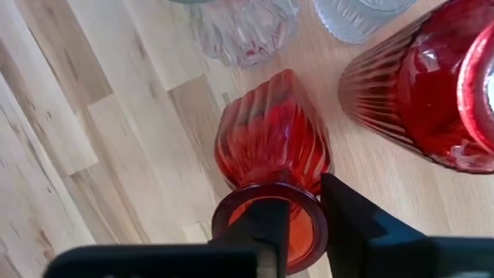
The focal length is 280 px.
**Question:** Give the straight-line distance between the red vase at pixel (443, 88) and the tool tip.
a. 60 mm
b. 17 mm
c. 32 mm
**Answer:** a. 60 mm

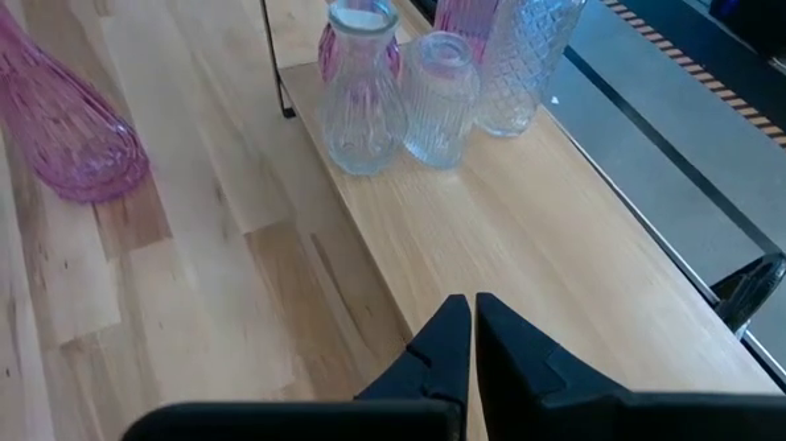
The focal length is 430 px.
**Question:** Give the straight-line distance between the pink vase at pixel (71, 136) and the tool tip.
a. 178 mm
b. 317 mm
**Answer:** b. 317 mm

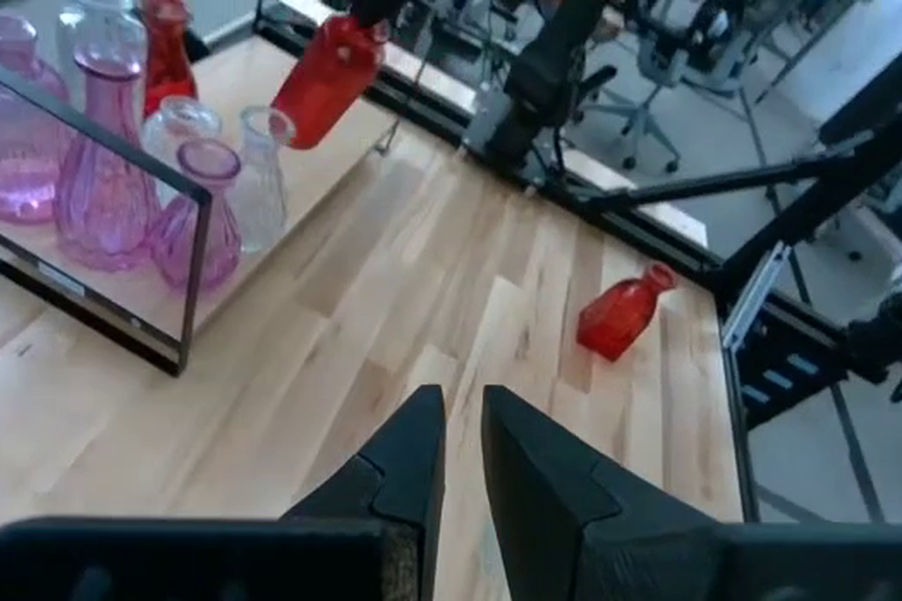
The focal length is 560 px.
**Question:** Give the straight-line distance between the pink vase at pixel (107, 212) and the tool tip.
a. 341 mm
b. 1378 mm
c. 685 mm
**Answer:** a. 341 mm

